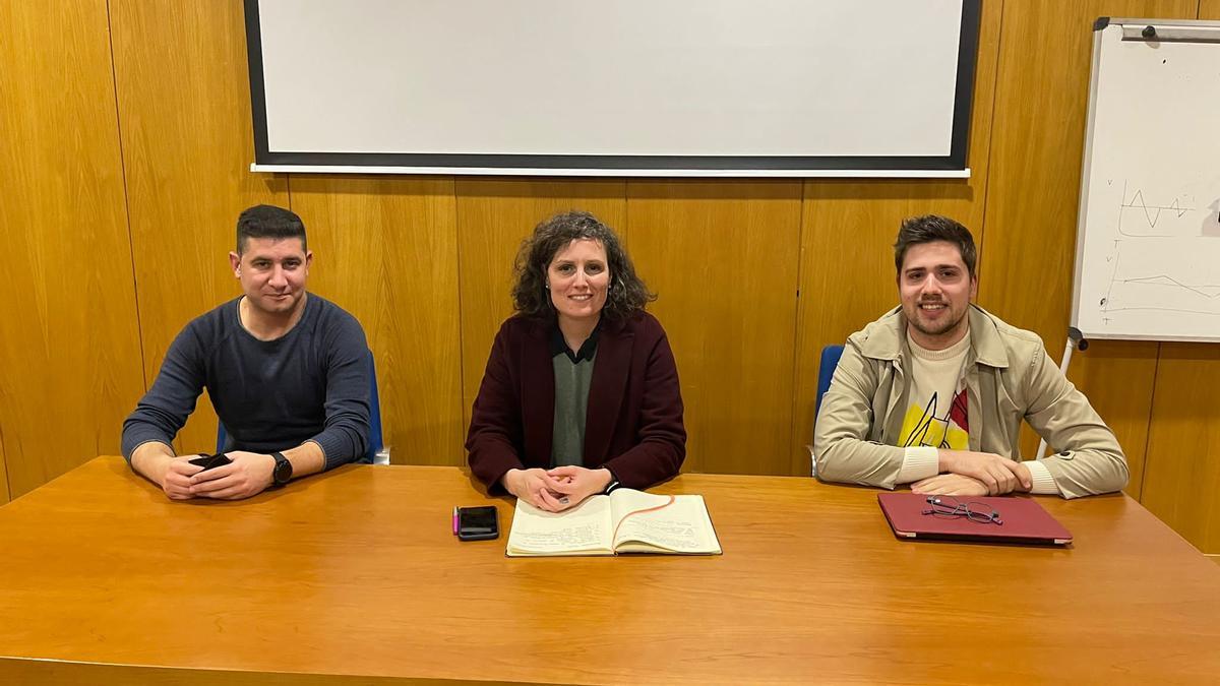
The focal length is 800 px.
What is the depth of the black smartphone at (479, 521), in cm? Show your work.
Edges: (454, 523), (499, 523)
Actual size parallel to the image plane ≈ 8.8 cm
Size in the image = 499 − 454 = 45 px
Distance from the camera = focal length × actual size / size in the image = 800 × 8.8 / 45 = 156.4 cm
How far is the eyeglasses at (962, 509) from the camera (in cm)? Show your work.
Edges: (923, 510), (1003, 522)
Actual size parallel to the image plane ≈ 16.4 cm
Size in the image = √((1003 − 923)² + (522 − 510)²) = 81 px
Distance from the camera = focal length × actual size / size in the image = 800 × 16.4 / 81 = 162.0 cm
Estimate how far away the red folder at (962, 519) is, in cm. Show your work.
Edges: (884, 516), (1061, 524)
Actual size parallel to the image plane ≈ 34.5 cm
Size in the image = √((1061 − 884)² + (524 − 516)²) = 177 px
Distance from the camera = focal length × actual size / size in the image = 800 × 34.5 / 177 = 155.9 cm
